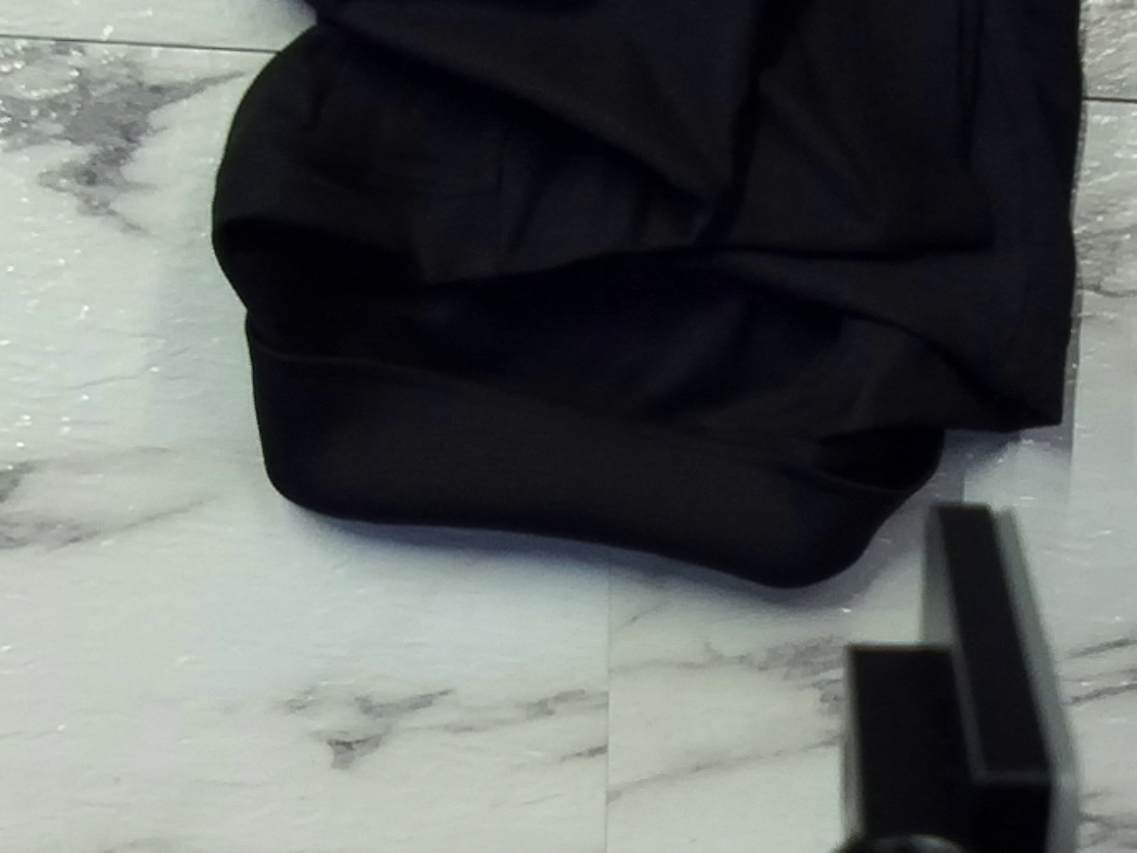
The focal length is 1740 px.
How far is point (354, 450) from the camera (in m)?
0.495
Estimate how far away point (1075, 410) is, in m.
0.561
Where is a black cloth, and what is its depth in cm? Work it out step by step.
Position in the image: (651, 167)
Opposite edges: (315, 29), (1077, 129)
Size in pixels = √((1077 - 315)² + (129 - 29)²) = 769 px
Actual size ≈ 22.8 cm
Depth = focal length × actual size / size in pixels = 1740 × 22.8 / 769 = 51.6 cm
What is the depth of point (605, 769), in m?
0.538
